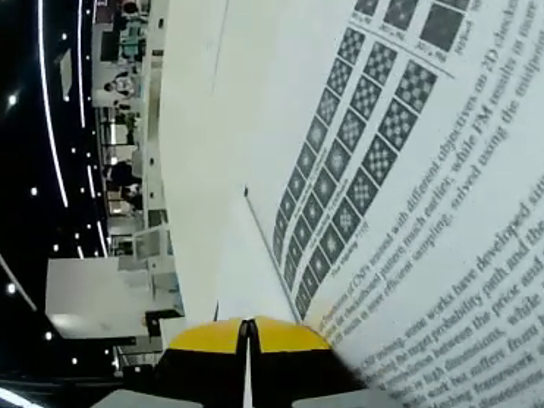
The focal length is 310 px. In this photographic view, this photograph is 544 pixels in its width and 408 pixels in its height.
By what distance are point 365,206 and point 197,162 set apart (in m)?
0.276

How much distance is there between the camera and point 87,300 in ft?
11.935

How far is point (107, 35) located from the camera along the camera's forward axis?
4.277 m

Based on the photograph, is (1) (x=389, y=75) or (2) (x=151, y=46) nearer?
(1) (x=389, y=75)

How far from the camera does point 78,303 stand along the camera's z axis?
3.583 m

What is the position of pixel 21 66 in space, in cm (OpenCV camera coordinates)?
(-347.5, -189.6, 295.0)

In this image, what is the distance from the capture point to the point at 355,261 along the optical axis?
8.0 centimetres

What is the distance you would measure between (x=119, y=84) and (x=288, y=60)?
6.048m

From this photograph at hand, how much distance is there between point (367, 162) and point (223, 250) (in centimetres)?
18.8

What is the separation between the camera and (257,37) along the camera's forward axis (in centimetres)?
15.2

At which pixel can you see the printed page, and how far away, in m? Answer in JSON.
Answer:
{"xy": [465, 166], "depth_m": 0.049}

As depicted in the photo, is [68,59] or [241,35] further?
[68,59]

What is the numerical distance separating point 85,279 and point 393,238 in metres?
4.736

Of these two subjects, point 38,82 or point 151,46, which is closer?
point 151,46

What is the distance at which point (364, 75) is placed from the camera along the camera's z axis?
7.2 centimetres

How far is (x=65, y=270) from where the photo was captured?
12.521 ft

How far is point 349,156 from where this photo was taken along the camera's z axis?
8.0cm

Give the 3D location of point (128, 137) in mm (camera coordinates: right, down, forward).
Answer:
(-2606, -1206, 5118)
